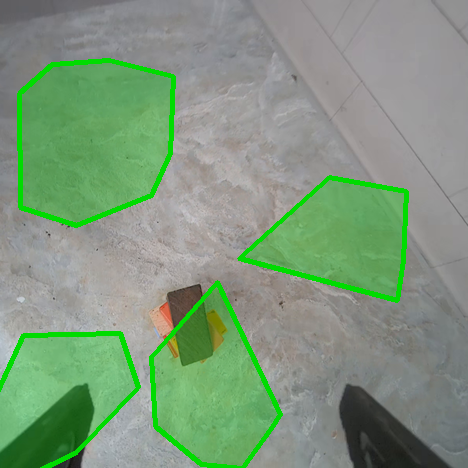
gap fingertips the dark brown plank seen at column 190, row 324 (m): 0.141
